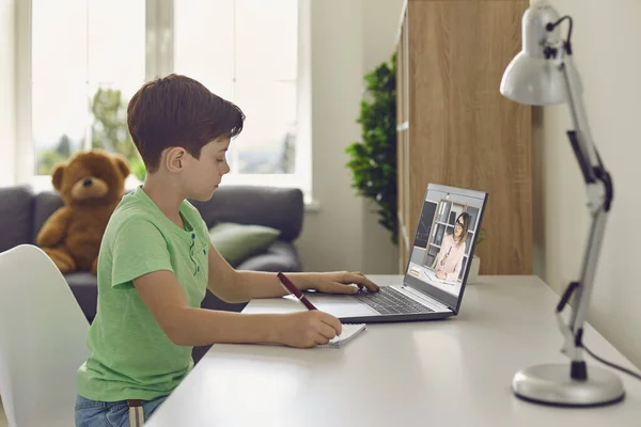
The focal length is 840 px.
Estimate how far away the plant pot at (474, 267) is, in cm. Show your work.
Endpoints: (478, 256), (471, 283)
Actual span ≈ 6.6 cm
Apparent span = √((478 - 471)² + (283 - 256)²) = 28 px
Depth = focal length · actual span / apparent span = 840 · 6.6 / 28 = 198.0 cm
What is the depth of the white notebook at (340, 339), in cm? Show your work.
Endpoints: (317, 346), (365, 324)
Actual span ≈ 8.8 cm
Apparent span = √((365 - 317)² + (346 - 324)²) = 53 px
Depth = focal length · actual span / apparent span = 840 · 8.8 / 53 = 139.5 cm
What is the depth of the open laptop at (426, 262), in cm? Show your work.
Endpoints: (346, 323), (486, 192)
Actual span ≈ 38.4 cm
Apparent span = √((486 - 346)² + (323 - 192)²) = 192 px
Depth = focal length · actual span / apparent span = 840 · 38.4 / 192 = 168.0 cm
